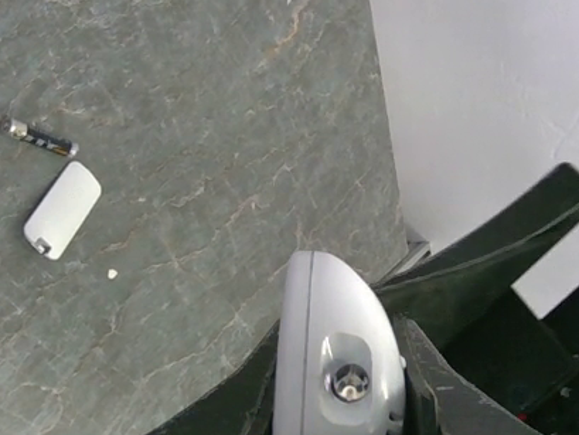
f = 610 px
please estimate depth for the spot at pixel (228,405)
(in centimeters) That's 9.0 cm.
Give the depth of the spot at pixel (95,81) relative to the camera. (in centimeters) 40.0 cm from the camera.
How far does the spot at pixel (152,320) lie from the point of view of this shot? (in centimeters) Approximately 42.7 cm.
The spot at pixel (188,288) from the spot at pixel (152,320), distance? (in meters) Roughly 0.042 m.
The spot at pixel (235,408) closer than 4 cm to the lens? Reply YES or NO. NO
